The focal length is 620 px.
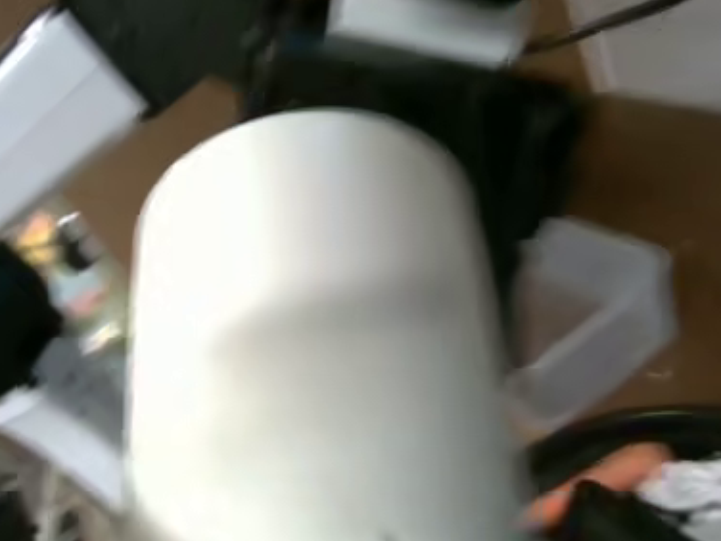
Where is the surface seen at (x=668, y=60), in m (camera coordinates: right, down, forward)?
(0.434, -0.298, 0.942)

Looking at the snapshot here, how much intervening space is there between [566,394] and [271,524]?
559 mm

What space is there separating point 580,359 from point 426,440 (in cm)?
52.0

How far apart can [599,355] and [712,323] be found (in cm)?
12.8

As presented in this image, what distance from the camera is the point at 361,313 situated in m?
0.10

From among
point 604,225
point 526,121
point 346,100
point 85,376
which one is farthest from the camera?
point 604,225

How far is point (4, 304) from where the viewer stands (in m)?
0.36

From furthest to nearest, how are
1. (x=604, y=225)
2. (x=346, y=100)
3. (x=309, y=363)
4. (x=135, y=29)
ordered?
(x=604, y=225), (x=135, y=29), (x=346, y=100), (x=309, y=363)

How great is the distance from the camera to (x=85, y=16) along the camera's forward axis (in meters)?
0.22

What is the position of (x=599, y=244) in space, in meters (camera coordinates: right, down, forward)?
(0.233, -0.025, 0.644)

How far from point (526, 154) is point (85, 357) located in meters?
0.33

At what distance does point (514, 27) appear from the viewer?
179mm

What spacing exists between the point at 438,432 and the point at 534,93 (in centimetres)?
13.3

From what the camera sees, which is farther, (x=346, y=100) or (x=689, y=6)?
(x=689, y=6)

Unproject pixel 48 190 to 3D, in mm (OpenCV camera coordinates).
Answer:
(-142, -37, 271)

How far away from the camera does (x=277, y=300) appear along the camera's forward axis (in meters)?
0.09

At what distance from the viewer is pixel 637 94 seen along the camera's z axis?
40.81 inches

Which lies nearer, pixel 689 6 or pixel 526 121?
pixel 526 121

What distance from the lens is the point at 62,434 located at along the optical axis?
36.9 cm

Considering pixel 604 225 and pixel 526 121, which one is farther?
pixel 604 225

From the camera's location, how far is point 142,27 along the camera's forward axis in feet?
0.73

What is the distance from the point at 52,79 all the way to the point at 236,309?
19.9cm

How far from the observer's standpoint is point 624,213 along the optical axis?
815mm
